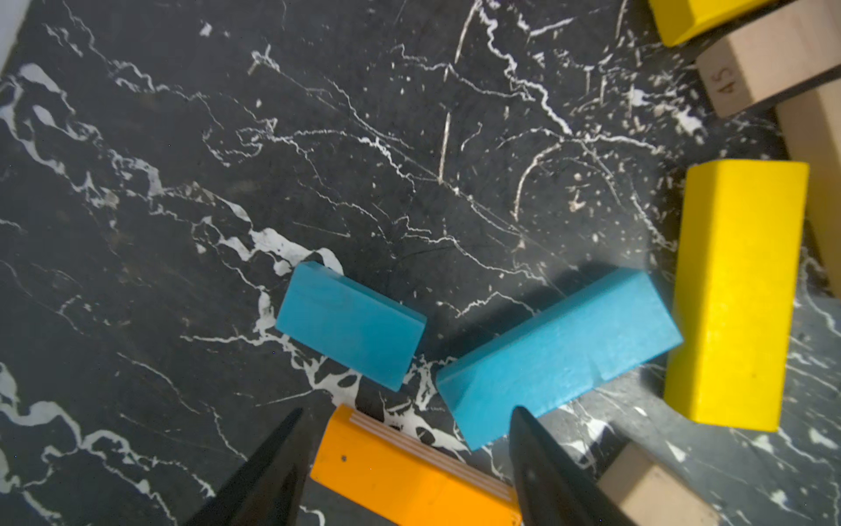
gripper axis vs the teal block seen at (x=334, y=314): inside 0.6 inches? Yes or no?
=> No
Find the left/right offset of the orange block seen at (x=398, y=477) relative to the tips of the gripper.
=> 0.2 inches left.
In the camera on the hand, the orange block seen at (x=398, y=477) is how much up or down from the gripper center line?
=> 1.7 inches down in the wrist view.
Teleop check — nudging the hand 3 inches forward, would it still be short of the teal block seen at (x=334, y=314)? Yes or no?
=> No
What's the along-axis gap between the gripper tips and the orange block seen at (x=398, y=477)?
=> Looks like 0.3 inches.
